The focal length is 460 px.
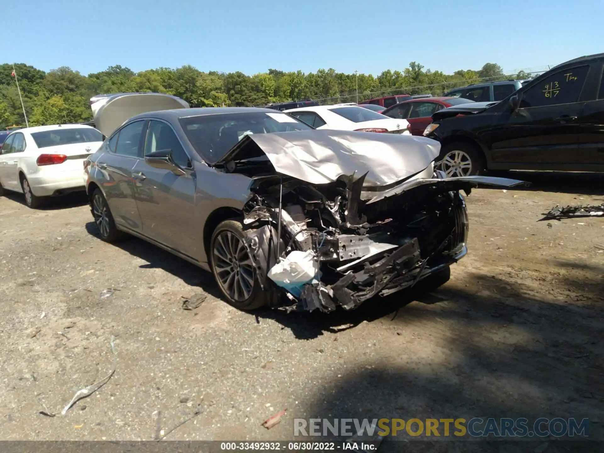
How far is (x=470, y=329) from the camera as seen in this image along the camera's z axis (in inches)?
136

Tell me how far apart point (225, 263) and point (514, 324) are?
2419 millimetres

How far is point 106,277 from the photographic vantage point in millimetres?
5230

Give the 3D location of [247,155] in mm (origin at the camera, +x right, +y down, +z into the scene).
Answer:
(-479, -626, 4039)

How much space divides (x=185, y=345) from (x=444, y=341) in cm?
195

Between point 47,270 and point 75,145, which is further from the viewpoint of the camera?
point 75,145

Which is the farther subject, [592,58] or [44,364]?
[592,58]

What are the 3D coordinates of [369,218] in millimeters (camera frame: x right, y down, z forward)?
(546, -68, 3707)

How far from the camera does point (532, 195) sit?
741 centimetres

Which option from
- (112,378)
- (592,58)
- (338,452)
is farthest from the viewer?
(592,58)

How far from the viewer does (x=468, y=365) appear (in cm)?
300

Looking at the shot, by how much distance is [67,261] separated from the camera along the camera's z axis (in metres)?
5.95

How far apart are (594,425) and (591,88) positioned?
6.06 m

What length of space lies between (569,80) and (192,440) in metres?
7.36

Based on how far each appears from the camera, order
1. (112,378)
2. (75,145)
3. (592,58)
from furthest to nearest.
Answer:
(75,145)
(592,58)
(112,378)

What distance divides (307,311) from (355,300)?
1.54ft

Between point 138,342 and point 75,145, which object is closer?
point 138,342

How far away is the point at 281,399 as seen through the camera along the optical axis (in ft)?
9.34

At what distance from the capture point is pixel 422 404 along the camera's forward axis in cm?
266

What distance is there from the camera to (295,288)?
3.38 metres

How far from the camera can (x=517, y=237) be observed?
545cm

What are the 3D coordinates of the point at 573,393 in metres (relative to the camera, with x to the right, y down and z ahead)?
(1.58, 0.97, 2.66)

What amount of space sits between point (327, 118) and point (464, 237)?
6104mm
